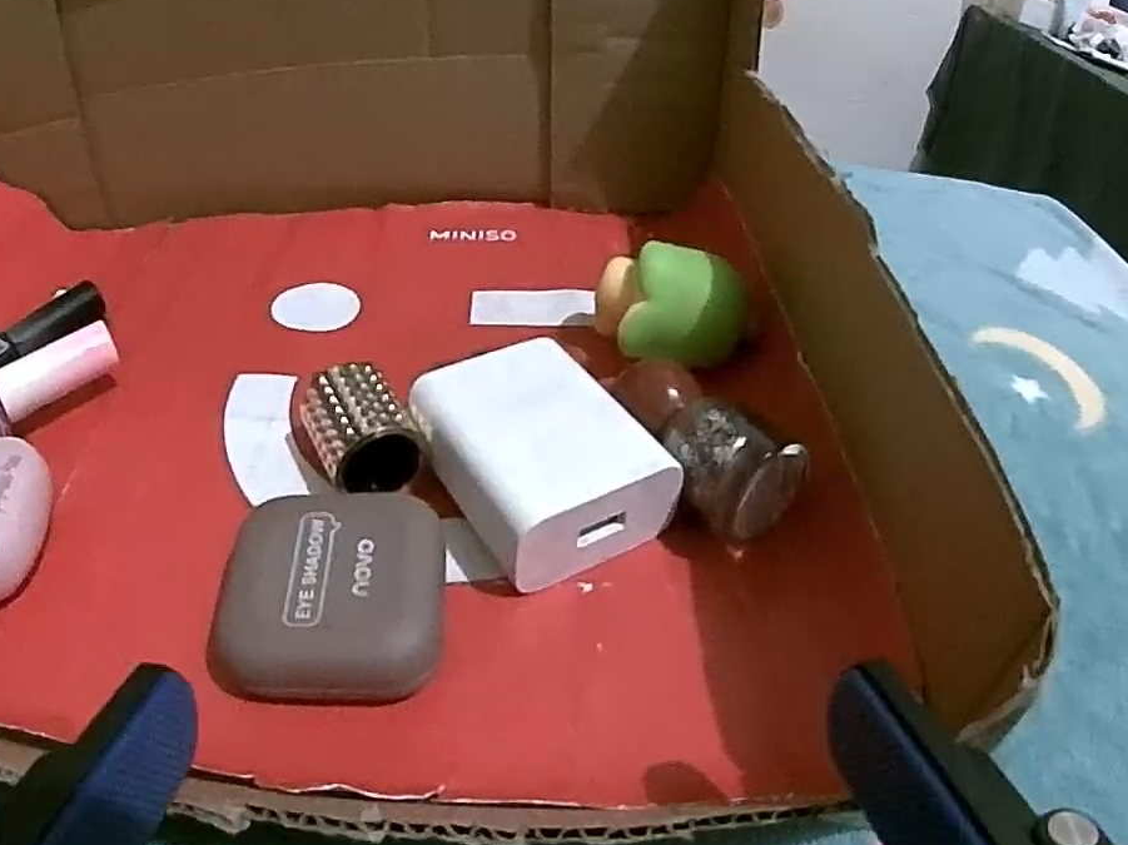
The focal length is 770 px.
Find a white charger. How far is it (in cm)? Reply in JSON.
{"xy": [546, 458], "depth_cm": 17.4}
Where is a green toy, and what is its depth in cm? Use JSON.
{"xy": [677, 306], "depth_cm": 21.7}
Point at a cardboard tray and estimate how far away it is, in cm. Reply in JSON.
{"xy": [884, 383], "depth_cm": 14.7}
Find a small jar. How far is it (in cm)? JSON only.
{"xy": [740, 468], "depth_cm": 17.3}
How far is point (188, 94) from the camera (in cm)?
28.2
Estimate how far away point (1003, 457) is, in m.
0.215
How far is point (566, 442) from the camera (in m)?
0.178
